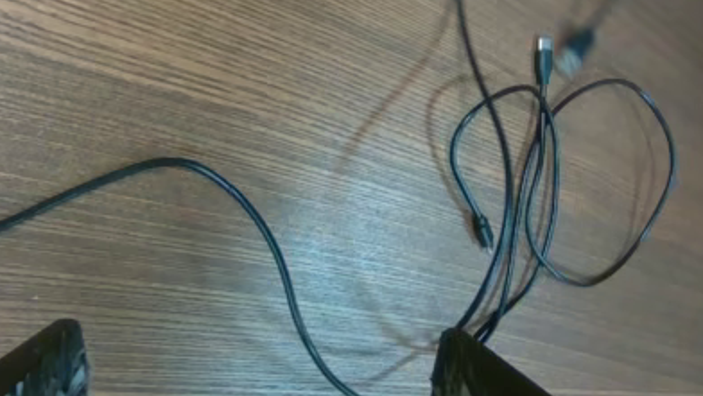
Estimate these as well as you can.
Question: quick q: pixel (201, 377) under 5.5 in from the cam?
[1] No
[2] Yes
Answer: 1

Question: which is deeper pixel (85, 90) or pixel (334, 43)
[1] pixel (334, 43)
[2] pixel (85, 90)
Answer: 1

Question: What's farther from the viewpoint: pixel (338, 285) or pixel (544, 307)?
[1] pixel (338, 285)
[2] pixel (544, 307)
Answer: 2

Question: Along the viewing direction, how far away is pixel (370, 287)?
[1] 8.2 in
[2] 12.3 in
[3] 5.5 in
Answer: 2

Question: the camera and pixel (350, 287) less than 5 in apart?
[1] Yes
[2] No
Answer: 2

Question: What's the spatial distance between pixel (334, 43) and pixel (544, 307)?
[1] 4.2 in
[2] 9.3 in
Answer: 2

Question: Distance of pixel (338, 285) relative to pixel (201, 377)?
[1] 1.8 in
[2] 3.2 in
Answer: 2

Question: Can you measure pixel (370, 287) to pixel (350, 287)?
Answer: 0.5 in

